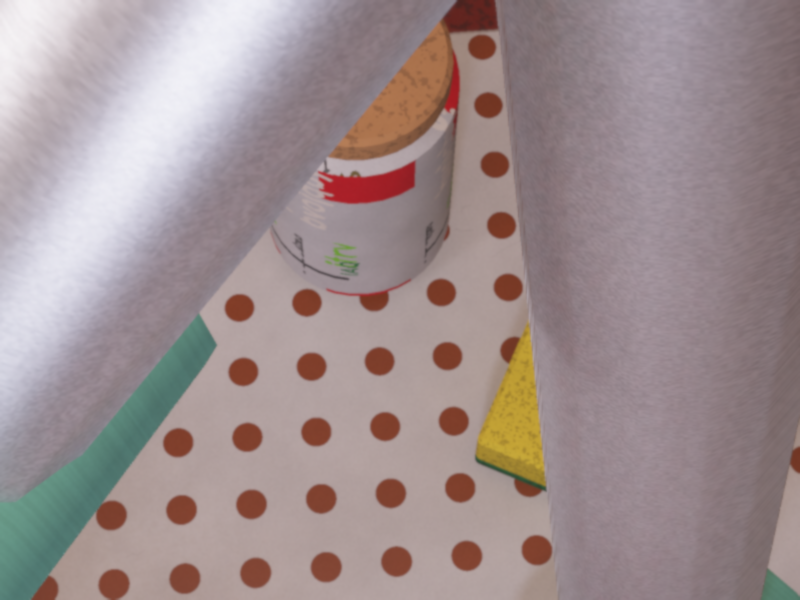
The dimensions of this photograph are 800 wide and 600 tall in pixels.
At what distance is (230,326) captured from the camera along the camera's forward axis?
821mm

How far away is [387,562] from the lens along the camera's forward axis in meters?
0.79

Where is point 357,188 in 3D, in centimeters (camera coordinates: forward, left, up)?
(71.9, 1.5, 3.9)

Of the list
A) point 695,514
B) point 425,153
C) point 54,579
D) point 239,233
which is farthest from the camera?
point 54,579

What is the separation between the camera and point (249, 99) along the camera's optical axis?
0.22 metres

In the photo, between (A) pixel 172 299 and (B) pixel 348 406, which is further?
(B) pixel 348 406

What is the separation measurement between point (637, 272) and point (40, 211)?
10.9 centimetres

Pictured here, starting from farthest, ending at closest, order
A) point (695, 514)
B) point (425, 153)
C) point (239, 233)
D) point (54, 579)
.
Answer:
point (54, 579)
point (425, 153)
point (695, 514)
point (239, 233)

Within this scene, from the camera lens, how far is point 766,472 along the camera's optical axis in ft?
1.35

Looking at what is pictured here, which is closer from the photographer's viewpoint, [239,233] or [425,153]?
[239,233]

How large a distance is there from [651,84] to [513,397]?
1.725 feet

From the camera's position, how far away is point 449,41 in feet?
2.32

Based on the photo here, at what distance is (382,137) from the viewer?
2.274ft

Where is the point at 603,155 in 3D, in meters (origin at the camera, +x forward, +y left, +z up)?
(0.283, -0.028, 0.020)

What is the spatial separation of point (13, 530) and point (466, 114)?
22.91 inches

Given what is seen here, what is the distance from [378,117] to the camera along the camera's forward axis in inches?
27.36

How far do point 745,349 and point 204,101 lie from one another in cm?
14.6

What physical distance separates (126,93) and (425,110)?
480mm

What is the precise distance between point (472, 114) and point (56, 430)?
0.59m

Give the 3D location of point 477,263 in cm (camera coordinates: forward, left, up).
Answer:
(83.1, -3.1, 1.5)

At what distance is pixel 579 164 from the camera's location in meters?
0.29

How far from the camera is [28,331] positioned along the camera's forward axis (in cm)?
25.0
